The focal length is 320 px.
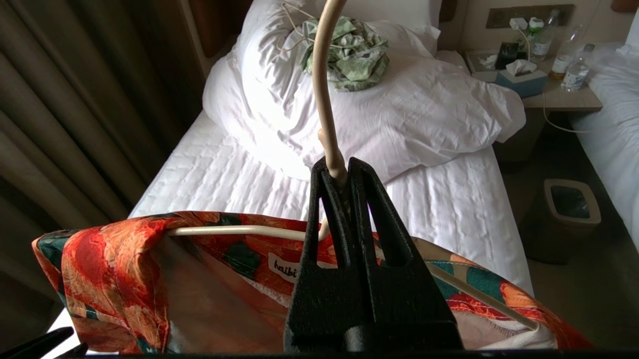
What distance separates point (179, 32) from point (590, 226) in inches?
85.30

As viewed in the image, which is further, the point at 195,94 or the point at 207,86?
the point at 195,94

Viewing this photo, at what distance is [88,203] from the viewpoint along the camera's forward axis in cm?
153.6

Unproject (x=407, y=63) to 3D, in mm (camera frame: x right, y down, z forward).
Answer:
(269, -360, 990)

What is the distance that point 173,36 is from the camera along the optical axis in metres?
1.858

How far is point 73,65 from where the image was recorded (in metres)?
1.470

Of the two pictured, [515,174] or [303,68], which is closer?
[303,68]

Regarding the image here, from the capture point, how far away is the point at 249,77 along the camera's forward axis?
103.5 cm

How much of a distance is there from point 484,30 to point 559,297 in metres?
1.228

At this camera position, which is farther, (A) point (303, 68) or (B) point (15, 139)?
(B) point (15, 139)

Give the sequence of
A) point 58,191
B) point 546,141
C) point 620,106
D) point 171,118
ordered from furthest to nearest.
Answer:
point 171,118 > point 546,141 > point 58,191 > point 620,106

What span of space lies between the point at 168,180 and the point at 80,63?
2.934 feet

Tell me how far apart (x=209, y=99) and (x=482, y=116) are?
0.994 meters

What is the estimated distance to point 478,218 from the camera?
2.870ft

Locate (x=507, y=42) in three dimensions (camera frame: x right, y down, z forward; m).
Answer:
(0.905, -0.659, 1.533)

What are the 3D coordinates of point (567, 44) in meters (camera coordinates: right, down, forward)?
(1.123, -0.609, 1.435)

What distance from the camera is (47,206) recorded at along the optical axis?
1.384 meters

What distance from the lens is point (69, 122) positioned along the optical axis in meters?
1.426

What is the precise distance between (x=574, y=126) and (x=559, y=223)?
1.725 feet

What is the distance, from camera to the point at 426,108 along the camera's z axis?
0.939 metres

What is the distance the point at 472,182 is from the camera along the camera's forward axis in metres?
0.970

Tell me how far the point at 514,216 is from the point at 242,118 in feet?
4.321

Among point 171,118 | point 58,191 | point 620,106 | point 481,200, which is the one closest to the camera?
point 481,200
